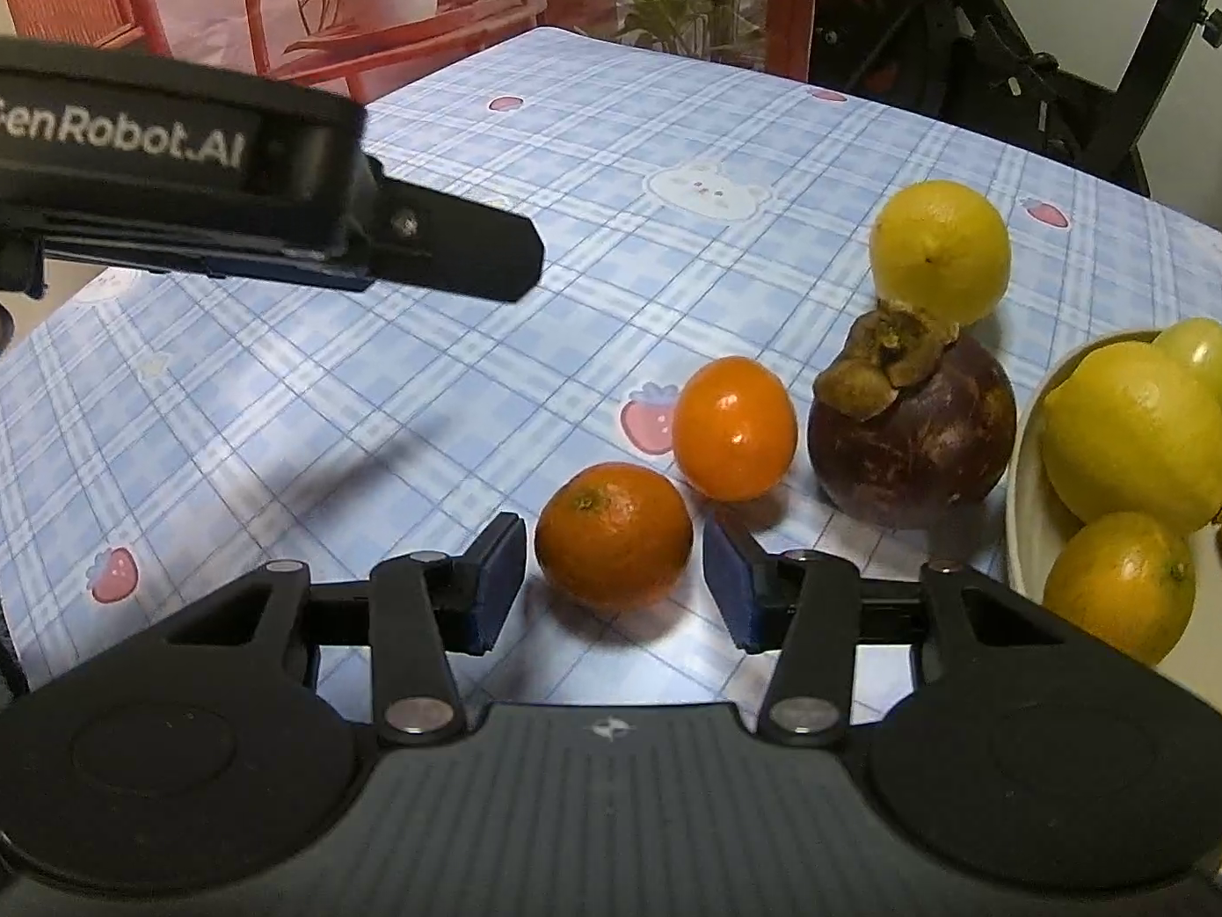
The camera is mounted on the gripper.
**Question:** So in this shot, is the tangerine at (734, 414) right or left of the lemon at (939, 243)? Answer in JSON.
**Answer:** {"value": "left"}

**Question:** From what you can see, is the tangerine at (734, 414) too wide to fit between fingers opened to 6 cm? Answer in JSON.
**Answer:** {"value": false}

**Question:** The tangerine at (734, 414) won't move. To reach it, does the lemon at (939, 243) go up or down in the image? Answer in JSON.
**Answer:** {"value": "down"}

